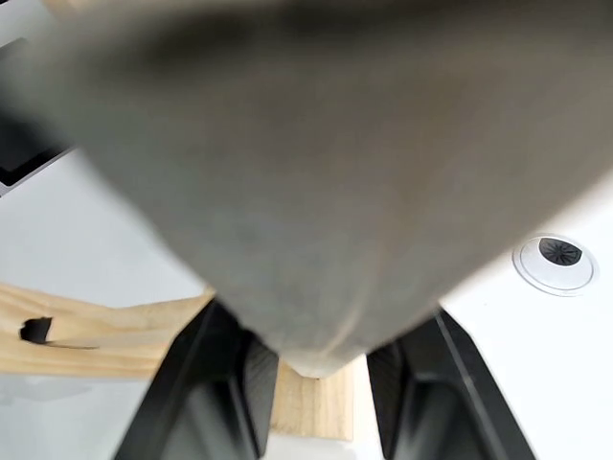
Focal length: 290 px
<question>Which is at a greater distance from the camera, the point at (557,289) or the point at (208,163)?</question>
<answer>point at (557,289)</answer>
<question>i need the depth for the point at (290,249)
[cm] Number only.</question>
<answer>4.3</answer>
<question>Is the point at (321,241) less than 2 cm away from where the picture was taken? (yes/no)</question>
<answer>no</answer>
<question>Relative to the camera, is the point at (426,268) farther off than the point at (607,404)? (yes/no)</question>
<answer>no</answer>
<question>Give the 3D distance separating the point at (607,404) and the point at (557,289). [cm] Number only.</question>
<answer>7.1</answer>
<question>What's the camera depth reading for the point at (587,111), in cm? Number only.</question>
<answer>3.0</answer>
